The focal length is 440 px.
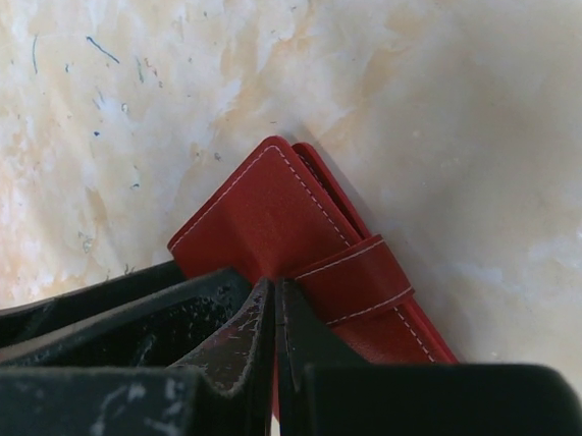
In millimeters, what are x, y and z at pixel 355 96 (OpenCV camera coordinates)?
(20, -39, 141)

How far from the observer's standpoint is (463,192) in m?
0.130

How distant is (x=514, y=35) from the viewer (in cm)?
11.5

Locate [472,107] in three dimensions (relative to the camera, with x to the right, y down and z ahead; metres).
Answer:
(0.051, -0.031, 0.124)

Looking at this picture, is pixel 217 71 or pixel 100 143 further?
pixel 100 143

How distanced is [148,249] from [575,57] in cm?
18.2

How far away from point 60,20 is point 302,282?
6.87 inches

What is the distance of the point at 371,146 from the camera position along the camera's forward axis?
14.2 cm

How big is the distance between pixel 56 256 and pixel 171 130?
12.7cm

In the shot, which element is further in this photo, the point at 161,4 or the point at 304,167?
the point at 161,4

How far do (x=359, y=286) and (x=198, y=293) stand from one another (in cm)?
5.2

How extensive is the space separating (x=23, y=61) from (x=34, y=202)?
0.079 meters

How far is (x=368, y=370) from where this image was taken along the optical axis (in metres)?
0.033

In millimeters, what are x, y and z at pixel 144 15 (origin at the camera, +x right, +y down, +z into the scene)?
(-60, -83, 181)

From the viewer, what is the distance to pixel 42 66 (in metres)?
0.225

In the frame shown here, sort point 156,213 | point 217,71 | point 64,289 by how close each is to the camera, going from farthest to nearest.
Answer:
1. point 64,289
2. point 156,213
3. point 217,71

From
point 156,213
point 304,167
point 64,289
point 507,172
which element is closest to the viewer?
point 507,172

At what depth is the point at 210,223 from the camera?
0.161m

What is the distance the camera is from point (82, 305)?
165 mm

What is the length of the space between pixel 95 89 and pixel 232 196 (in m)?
0.104

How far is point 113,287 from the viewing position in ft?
0.566

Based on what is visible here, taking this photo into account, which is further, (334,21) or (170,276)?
(170,276)

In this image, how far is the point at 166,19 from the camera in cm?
17.5
